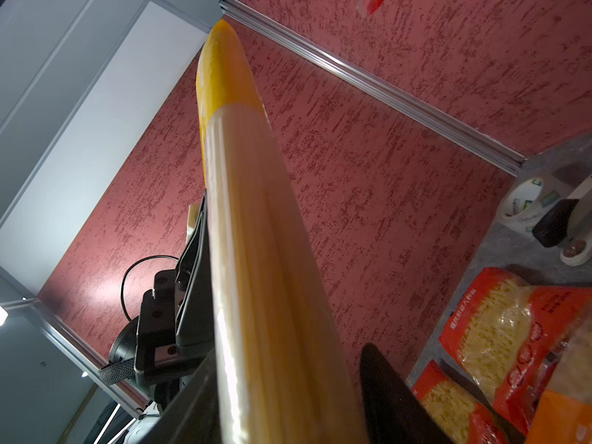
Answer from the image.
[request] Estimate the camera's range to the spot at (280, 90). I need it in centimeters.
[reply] approximately 73.2 cm
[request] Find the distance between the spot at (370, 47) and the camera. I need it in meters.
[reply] approximately 0.613 m
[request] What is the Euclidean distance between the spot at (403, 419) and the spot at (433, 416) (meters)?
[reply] approximately 0.423 m
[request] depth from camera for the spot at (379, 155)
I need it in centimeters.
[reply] approximately 69.4 cm
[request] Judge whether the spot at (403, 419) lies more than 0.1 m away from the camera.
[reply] no
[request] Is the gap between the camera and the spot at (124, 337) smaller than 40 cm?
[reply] yes
